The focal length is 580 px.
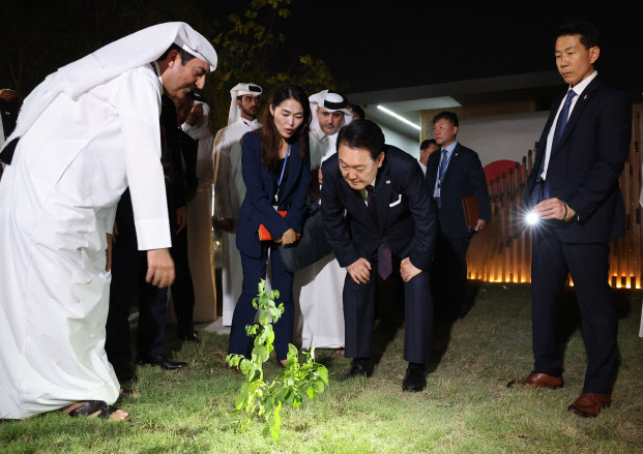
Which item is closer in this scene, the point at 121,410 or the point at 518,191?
the point at 121,410

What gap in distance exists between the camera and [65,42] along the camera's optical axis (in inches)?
375

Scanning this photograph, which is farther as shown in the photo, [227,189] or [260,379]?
[227,189]

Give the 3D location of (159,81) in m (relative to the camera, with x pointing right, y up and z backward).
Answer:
(-0.82, 0.74, -2.95)

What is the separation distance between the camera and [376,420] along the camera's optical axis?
303 cm

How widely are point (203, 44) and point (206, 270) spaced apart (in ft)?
10.5

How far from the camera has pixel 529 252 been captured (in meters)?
9.73

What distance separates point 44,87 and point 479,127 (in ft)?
30.2

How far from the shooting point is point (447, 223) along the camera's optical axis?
633 centimetres

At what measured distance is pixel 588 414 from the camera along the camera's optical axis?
312cm

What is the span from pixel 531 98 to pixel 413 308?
30.2ft

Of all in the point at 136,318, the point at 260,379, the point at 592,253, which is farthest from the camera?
the point at 136,318

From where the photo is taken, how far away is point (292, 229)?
13.1 feet

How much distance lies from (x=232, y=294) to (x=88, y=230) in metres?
2.84

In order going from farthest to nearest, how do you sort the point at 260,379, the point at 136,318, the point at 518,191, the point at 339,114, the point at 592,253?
the point at 518,191 > the point at 136,318 > the point at 339,114 > the point at 592,253 > the point at 260,379

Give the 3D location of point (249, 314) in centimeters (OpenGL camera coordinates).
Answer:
(-49, -60, -393)

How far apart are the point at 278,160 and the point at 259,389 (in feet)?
5.75

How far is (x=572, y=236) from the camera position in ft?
10.7

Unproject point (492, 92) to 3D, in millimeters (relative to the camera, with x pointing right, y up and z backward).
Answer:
(3258, 2566, -10951)

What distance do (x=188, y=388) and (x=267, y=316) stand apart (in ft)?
3.84

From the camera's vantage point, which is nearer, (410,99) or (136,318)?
(136,318)

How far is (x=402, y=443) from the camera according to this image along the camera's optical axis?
107 inches

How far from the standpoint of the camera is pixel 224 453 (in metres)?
2.55
